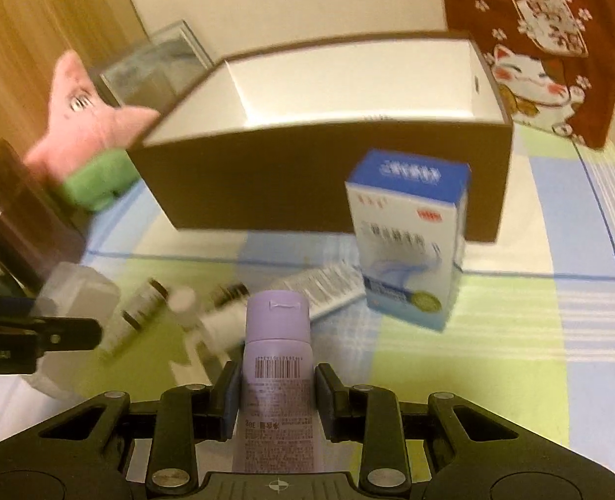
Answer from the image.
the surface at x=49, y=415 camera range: 26.4 cm.
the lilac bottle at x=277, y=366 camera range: 12.3 cm.
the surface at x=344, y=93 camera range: 47.4 cm.
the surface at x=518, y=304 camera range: 25.1 cm.
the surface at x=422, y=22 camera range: 52.0 cm.
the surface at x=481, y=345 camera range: 23.8 cm.
